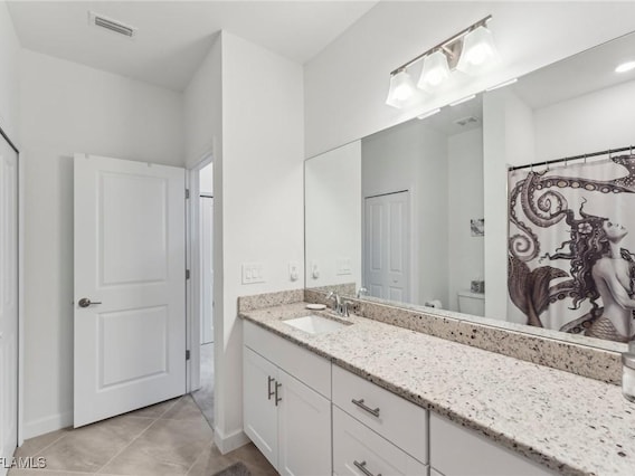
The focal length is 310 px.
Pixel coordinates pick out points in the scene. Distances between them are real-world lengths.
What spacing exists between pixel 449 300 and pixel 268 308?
3.86ft

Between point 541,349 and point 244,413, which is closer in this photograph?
point 541,349

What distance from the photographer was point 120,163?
8.10 ft

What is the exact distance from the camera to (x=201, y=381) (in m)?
3.01

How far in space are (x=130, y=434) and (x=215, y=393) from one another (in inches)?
26.7

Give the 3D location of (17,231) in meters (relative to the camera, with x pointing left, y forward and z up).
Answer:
(1.98, 2.11, 0.04)

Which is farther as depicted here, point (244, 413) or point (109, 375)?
point (109, 375)

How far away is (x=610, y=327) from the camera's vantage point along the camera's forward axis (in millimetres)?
1016

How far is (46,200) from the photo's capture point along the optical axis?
2297mm

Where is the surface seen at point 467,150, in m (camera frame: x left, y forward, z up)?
(-0.70, 1.42, 0.41)

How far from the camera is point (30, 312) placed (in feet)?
7.32

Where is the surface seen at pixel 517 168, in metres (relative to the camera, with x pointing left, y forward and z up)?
(-0.82, 1.25, 0.29)

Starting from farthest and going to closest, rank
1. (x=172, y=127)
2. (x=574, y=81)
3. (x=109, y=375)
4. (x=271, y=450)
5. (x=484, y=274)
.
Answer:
(x=172, y=127) → (x=109, y=375) → (x=271, y=450) → (x=484, y=274) → (x=574, y=81)

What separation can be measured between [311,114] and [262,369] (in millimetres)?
1801

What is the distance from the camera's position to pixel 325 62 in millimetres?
2220

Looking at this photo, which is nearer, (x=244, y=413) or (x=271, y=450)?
(x=271, y=450)

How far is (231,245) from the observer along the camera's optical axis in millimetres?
2035

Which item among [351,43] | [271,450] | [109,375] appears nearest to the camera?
[271,450]

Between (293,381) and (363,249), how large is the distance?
2.94 ft

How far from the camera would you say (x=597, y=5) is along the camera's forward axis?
1038 mm

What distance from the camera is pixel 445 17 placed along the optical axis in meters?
1.48

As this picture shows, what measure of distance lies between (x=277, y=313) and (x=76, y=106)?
7.29 feet

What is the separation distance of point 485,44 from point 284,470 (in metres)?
2.18
